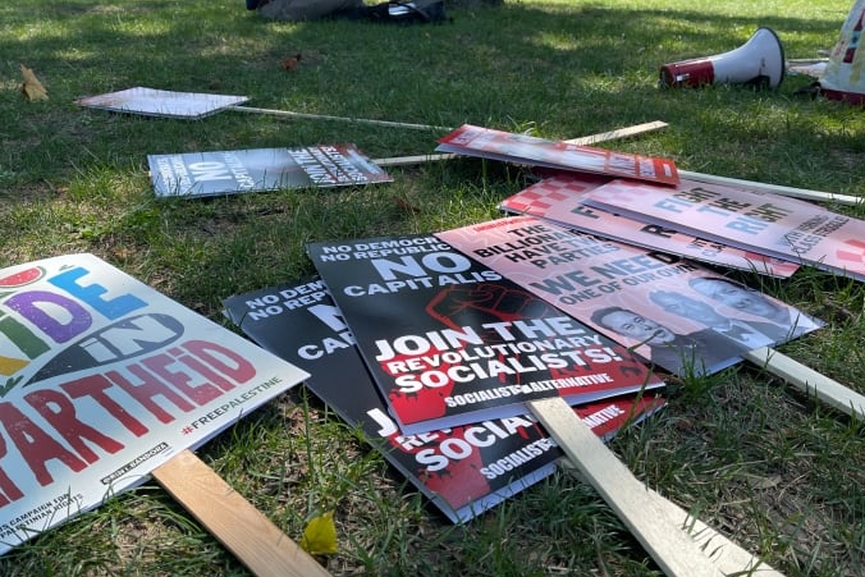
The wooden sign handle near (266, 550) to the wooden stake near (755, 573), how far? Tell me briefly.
About 51.5 cm apart.
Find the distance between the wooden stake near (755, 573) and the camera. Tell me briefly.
I'd say 96.3 cm.
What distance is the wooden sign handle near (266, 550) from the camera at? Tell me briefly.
Roughly 96.8 cm from the viewpoint.
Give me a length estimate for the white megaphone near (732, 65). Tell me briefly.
36.4 cm or so.
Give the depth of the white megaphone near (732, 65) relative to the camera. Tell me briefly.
Approximately 266.1 cm.
